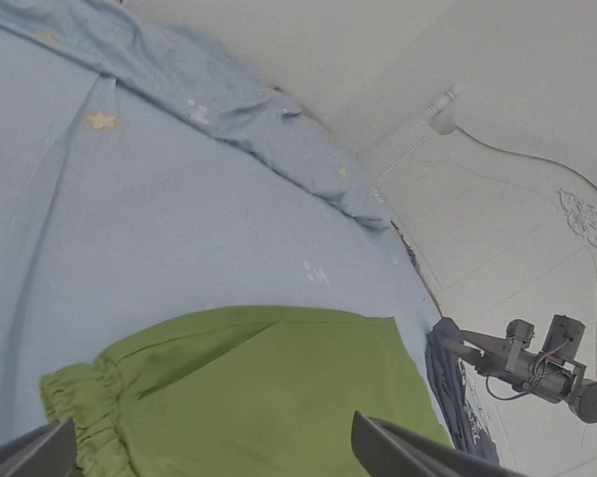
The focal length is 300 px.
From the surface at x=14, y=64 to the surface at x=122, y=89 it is 5.4 inches.
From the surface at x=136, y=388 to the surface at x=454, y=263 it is 42.6 inches.
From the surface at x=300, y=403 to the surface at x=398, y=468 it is 5.6 inches.
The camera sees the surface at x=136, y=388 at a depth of 4.6 inches.
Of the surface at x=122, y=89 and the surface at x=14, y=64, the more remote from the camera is the surface at x=122, y=89.
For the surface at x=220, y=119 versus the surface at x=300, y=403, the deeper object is the surface at x=220, y=119.
